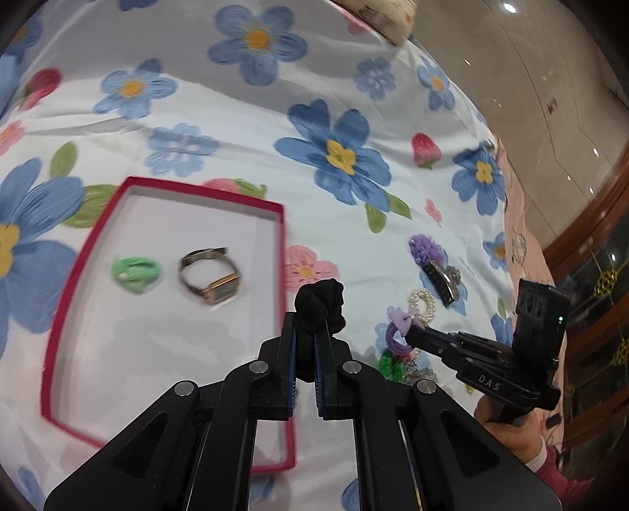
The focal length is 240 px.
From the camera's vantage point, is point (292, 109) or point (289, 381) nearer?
point (289, 381)

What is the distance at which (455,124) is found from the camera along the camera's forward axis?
0.531 meters

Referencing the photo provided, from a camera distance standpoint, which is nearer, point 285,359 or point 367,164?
point 285,359

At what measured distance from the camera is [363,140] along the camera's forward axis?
1.663ft

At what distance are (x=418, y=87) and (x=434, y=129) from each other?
13.9cm

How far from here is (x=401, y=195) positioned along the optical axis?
1.755 feet

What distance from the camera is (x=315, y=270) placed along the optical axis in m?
0.298

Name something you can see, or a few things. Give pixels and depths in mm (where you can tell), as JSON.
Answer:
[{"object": "wristwatch", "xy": [210, 277]}, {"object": "green hair tie", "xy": [136, 273]}, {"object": "black scrunchie", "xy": [320, 305], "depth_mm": 114}, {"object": "red box", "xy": [91, 243]}, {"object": "flowered bedsheet", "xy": [275, 98], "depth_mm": 382}]

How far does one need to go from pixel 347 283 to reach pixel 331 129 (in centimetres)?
34.8

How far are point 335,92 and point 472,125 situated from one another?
1.680 ft

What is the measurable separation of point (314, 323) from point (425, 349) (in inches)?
6.00

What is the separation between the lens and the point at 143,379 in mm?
151

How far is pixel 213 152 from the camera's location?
1.063 ft

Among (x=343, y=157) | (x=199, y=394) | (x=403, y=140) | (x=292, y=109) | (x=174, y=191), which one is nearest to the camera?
(x=199, y=394)

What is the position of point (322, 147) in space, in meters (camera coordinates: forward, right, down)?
(0.451, 0.038, -0.223)

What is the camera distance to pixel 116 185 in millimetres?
232

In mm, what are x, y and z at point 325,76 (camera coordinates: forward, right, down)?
(384, 45, -366)

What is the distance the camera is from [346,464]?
16.5 centimetres
